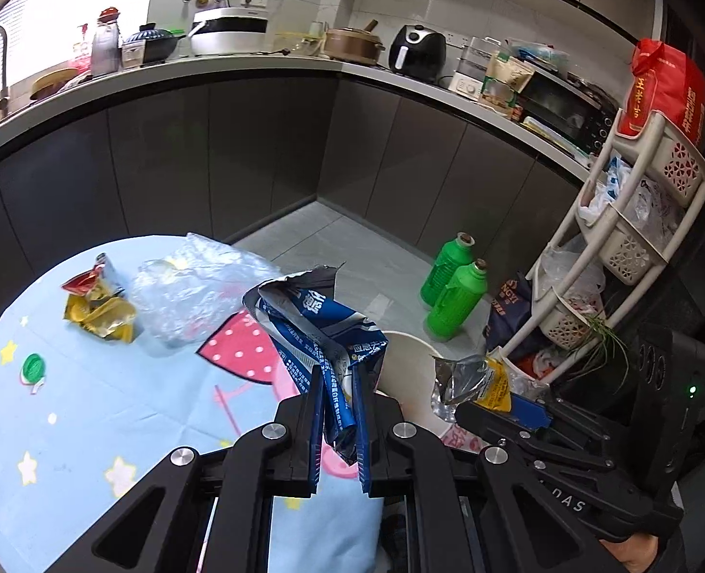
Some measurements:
I want the one farther from the camera, the point at (560, 387) or the point at (294, 305).
the point at (560, 387)

I want the one farther from the camera, the point at (171, 420) or the point at (281, 222).
the point at (281, 222)

I want the one farther from the camera, the point at (450, 264) or the point at (439, 206).
the point at (439, 206)

Taking 20 inches as the threshold, is the point at (456, 102) beyond it from the camera?
yes

